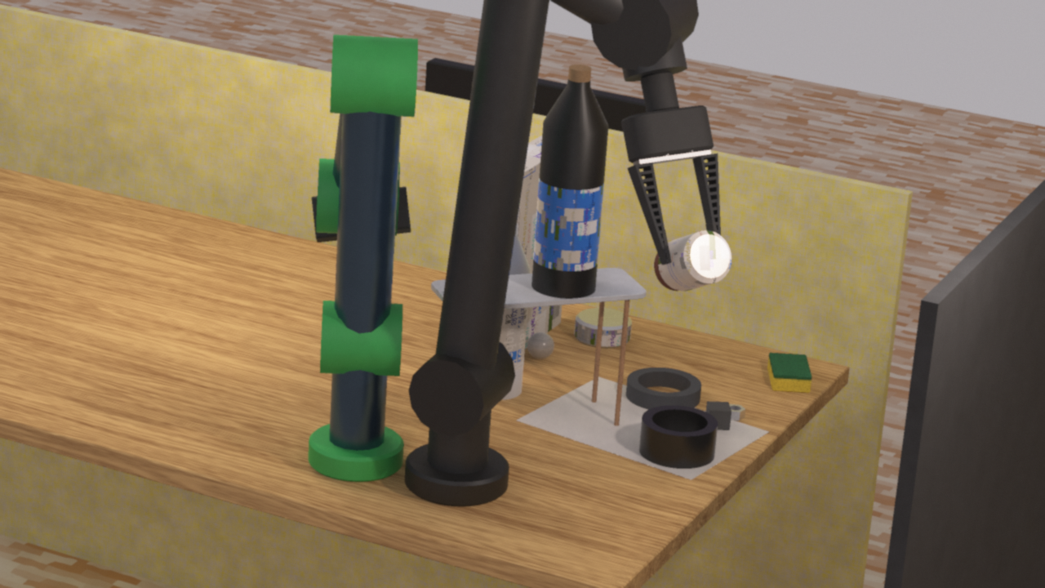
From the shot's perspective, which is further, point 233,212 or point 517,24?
point 233,212

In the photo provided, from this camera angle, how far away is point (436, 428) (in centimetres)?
331.1

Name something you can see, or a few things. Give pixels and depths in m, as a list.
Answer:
- bottle [571,192]: 3.443 m

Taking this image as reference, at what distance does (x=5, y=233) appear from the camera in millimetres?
4162

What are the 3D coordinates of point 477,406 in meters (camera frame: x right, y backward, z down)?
(-0.057, -3.279, 0.142)

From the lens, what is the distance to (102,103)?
454.1cm

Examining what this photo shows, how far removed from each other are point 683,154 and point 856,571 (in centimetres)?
120.9

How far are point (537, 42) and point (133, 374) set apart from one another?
87.8 centimetres

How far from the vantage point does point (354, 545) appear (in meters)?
4.587

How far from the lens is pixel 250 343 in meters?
3.800

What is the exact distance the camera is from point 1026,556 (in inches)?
141.54

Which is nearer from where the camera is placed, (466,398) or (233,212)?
(466,398)

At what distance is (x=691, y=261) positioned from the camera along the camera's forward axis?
3.116 meters

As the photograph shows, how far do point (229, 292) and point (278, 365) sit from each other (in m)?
0.293

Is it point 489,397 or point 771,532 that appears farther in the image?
point 771,532

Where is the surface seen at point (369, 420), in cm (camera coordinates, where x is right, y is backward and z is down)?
(-20.0, -337.9, 16.5)

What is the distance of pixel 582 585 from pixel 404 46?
69.2 centimetres

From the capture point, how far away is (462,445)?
10.926ft
